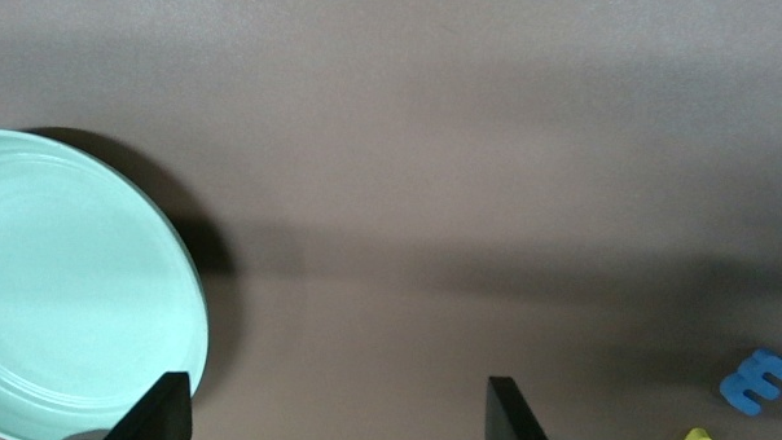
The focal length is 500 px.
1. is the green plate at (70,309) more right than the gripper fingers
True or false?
False
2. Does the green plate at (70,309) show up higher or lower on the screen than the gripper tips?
Higher
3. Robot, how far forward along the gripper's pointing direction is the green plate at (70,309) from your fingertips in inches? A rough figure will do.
5 inches
